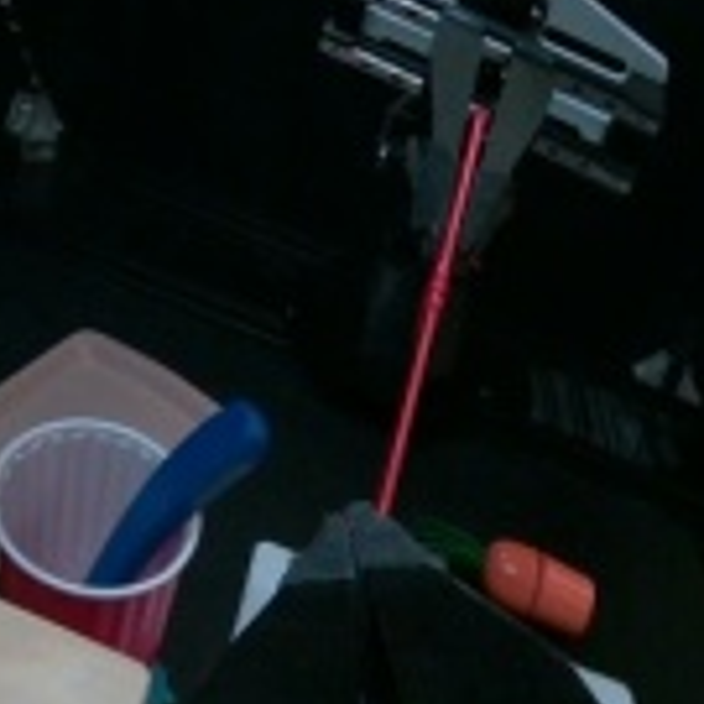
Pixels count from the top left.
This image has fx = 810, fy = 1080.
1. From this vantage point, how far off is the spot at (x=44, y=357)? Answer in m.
0.616 m
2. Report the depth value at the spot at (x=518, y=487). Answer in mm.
710 mm
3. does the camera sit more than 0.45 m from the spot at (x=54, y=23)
yes
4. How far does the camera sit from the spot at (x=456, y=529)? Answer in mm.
593 mm
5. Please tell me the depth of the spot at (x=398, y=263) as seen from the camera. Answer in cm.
73.9 cm
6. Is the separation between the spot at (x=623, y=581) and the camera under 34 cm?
no
